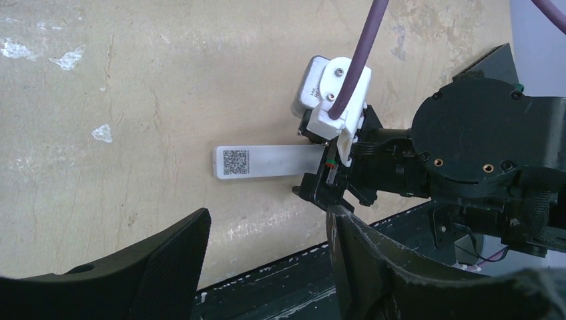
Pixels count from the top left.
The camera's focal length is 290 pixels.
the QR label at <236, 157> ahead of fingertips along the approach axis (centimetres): 13
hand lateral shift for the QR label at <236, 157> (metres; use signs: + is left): +0.05
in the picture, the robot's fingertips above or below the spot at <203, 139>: below
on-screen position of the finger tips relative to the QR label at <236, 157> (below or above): below
